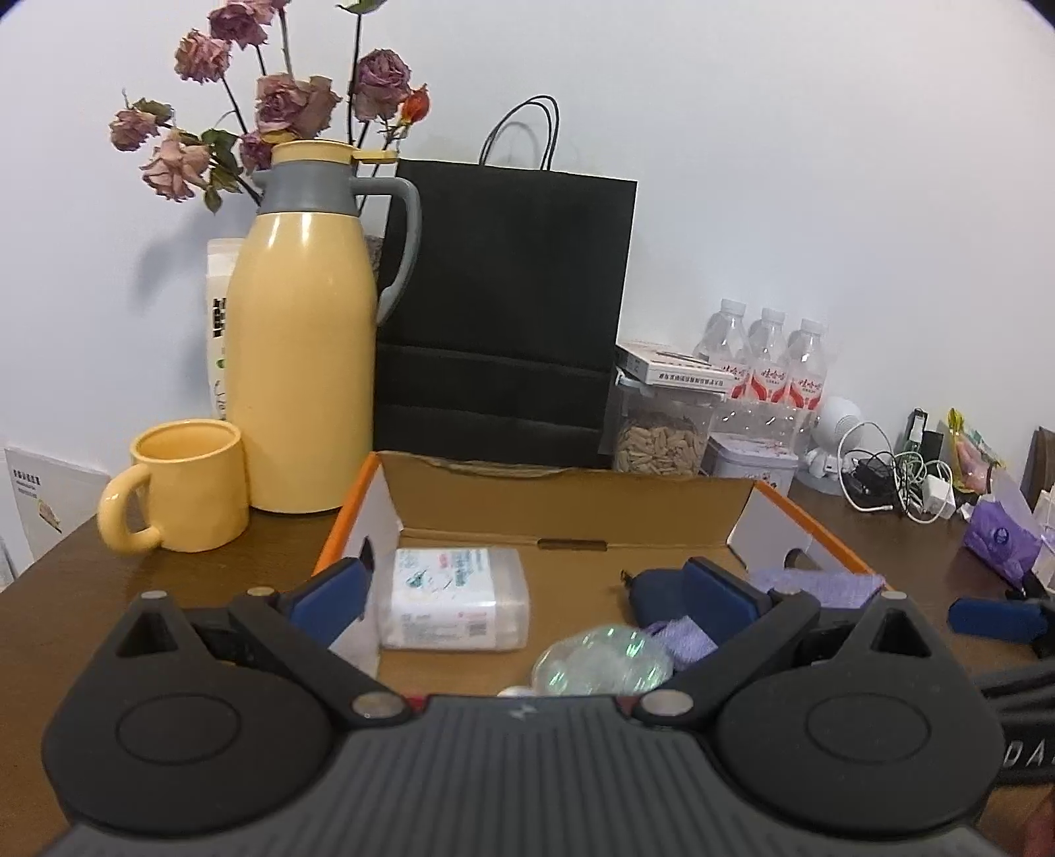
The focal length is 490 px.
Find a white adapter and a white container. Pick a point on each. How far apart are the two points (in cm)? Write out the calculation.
White adapter: at (939, 501), depth ≈ 53.3 cm
White container: at (448, 599), depth ≈ 24.6 cm
Offset across the image ≈ 65.5 cm
Depth offset = 53.3 − 24.6 = 28.7 cm
Straight-line distance = √(offset across the image² + depth offset²) = √(65.5² + 28.7²) = 71.5 cm
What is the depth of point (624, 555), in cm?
38.9
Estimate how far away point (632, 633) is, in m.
0.203
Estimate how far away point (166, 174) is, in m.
0.308
